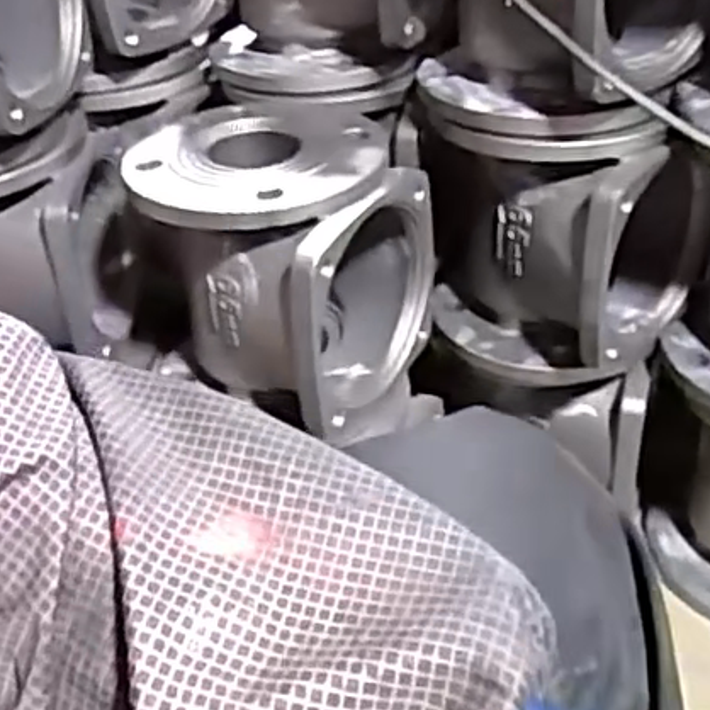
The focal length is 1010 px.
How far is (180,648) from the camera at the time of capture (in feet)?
0.782

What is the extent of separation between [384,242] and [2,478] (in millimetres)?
502

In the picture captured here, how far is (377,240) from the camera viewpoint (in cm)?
73.6

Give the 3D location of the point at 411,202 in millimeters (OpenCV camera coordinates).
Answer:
(37, -102, 666)

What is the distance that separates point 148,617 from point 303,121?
1.739 feet

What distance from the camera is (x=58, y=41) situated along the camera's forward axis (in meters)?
0.691

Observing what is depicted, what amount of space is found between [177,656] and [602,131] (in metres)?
0.516

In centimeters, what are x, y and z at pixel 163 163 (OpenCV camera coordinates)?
(-12.9, -12.9, 66.1)

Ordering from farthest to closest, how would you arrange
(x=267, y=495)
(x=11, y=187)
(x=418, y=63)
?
(x=418, y=63) > (x=11, y=187) > (x=267, y=495)

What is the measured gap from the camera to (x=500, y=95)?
684 millimetres

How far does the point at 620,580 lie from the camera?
318 millimetres

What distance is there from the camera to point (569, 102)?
67.0 cm

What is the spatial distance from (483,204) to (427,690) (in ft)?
1.880

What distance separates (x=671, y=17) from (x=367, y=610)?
0.539 meters

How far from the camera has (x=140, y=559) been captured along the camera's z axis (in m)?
0.247

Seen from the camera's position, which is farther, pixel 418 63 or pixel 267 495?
pixel 418 63

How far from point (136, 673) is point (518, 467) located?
132mm

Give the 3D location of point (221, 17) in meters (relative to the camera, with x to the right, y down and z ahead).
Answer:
(-0.113, -0.286, 0.822)

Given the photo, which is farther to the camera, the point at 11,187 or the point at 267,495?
the point at 11,187

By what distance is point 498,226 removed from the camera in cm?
73.1

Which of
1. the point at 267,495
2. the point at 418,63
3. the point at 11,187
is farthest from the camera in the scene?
the point at 418,63

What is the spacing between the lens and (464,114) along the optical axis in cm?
67.8
